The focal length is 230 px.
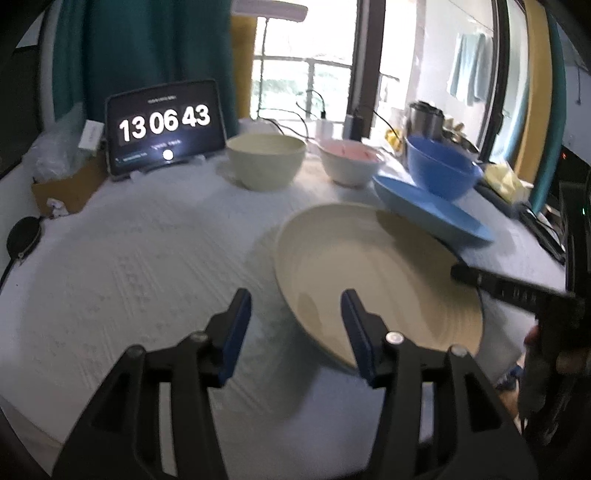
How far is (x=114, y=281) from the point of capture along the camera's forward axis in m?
0.17

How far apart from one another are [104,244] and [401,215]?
1.121 feet

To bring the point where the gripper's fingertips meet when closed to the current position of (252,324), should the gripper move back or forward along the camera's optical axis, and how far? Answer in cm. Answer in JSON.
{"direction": "forward", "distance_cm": 3.0}

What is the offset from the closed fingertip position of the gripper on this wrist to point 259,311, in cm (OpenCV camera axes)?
(-2.7, 2.3, 4.1)

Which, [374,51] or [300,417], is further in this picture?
[374,51]

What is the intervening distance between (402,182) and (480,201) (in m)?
0.26

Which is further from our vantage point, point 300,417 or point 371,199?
point 371,199

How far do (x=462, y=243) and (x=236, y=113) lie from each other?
49.1 centimetres

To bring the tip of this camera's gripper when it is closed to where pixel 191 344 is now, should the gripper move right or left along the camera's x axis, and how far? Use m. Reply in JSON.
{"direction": "left", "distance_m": 0.038}

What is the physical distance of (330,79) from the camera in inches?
67.88

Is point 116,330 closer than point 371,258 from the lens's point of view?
Yes

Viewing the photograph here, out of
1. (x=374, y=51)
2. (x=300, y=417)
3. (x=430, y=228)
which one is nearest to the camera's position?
(x=300, y=417)

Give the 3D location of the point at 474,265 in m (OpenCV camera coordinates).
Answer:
(0.235, 0.035, 0.225)

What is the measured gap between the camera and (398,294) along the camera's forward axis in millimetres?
183

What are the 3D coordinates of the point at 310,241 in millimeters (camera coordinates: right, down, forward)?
(14, 3, 200)

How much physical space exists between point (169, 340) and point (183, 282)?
58mm

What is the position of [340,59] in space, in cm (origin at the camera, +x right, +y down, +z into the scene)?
(43.1, -167.9, 161.0)

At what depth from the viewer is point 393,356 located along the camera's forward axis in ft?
0.22

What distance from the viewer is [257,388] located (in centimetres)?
12.2

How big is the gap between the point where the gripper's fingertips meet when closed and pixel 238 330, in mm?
47

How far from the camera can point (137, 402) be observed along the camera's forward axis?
0.136 ft

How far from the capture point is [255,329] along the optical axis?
0.16 m

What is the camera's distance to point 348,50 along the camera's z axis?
1.55m

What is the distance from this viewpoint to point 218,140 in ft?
1.34

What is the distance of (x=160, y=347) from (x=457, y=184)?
43.5cm

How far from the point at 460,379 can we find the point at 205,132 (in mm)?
488

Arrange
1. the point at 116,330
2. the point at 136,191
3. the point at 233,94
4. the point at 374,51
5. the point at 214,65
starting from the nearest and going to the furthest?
1. the point at 116,330
2. the point at 136,191
3. the point at 214,65
4. the point at 233,94
5. the point at 374,51
